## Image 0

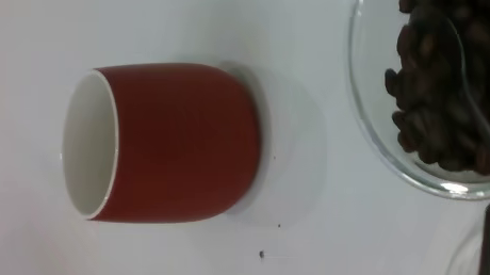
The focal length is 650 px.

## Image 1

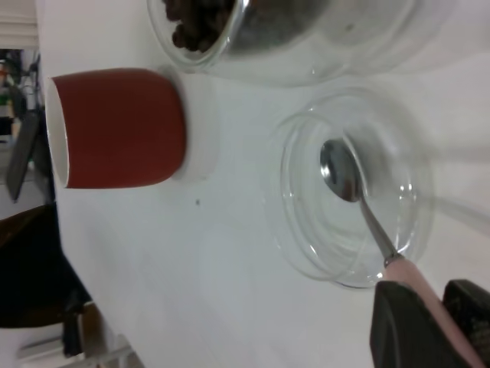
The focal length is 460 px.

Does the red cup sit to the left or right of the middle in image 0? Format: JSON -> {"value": "left"}
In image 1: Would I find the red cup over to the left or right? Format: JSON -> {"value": "left"}
